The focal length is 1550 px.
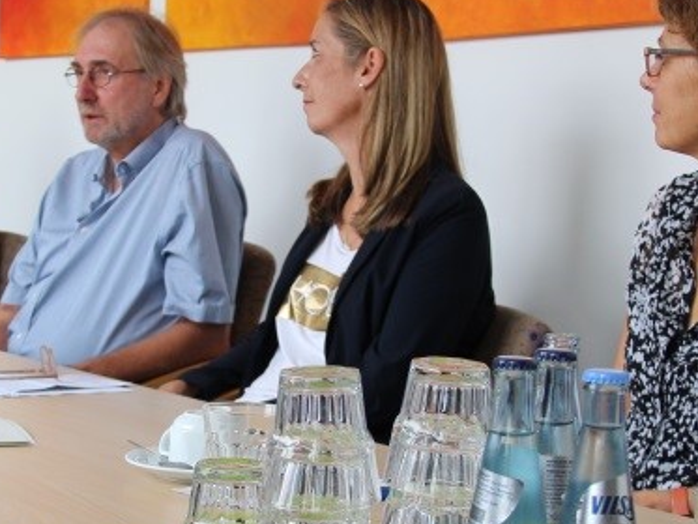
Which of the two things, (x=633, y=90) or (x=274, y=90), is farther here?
(x=274, y=90)

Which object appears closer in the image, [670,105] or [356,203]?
[670,105]

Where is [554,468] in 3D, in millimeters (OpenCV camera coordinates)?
(147, 148, 1110)

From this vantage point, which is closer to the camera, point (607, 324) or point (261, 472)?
point (261, 472)

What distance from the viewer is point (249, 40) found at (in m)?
3.97

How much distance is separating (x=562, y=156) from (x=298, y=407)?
1948 mm

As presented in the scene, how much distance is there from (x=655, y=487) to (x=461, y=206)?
28.3 inches

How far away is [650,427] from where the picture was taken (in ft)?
7.87

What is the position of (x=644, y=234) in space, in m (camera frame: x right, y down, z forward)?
(0.48, -0.04, 2.54)

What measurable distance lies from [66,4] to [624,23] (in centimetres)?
209

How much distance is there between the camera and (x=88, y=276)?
3.69 m

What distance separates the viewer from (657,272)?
8.09ft

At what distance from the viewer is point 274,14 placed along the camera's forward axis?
3885 millimetres

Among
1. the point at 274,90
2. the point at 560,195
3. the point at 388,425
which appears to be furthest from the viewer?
the point at 274,90

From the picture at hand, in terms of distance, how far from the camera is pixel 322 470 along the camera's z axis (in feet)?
4.16

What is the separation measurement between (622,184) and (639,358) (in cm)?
73

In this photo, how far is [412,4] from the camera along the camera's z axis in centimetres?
309

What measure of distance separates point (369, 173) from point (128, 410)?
872mm

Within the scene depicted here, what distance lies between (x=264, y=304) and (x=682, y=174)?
1195mm

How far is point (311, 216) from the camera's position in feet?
10.6

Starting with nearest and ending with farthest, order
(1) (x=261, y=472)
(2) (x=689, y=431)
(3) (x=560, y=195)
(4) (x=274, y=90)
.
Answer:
(1) (x=261, y=472), (2) (x=689, y=431), (3) (x=560, y=195), (4) (x=274, y=90)

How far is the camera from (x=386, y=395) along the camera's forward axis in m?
2.79

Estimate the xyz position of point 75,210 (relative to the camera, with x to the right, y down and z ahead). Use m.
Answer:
(-0.68, -0.13, 3.86)
